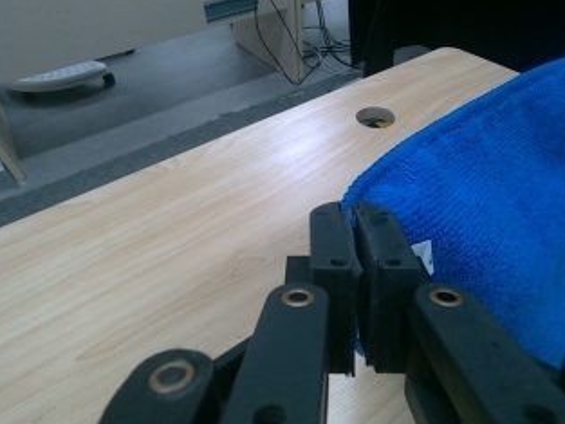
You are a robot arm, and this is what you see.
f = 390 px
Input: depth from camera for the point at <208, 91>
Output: 1726 mm
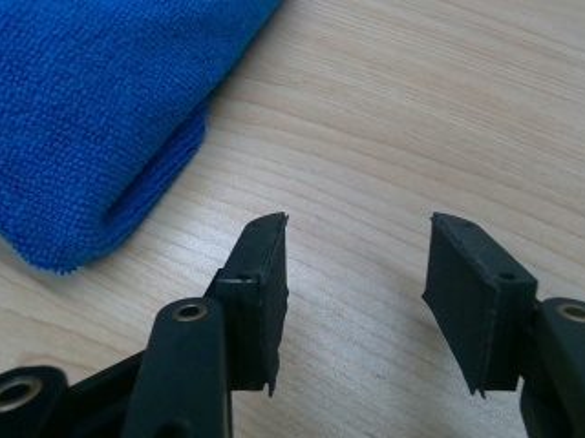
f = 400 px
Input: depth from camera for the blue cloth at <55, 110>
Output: 119 mm
